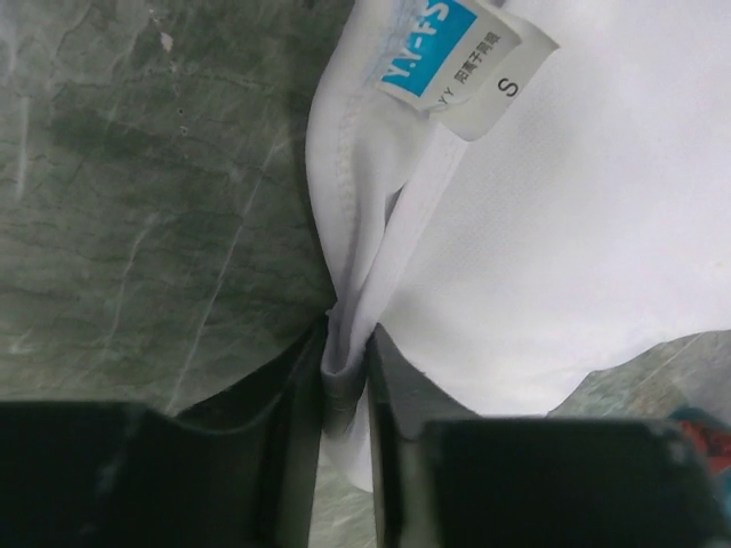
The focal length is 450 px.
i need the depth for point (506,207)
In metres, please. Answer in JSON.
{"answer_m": 0.144}

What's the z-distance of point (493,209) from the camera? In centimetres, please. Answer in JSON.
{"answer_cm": 14.3}

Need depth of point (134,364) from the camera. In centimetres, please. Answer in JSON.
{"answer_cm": 12.4}

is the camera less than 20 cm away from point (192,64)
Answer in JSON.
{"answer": true}

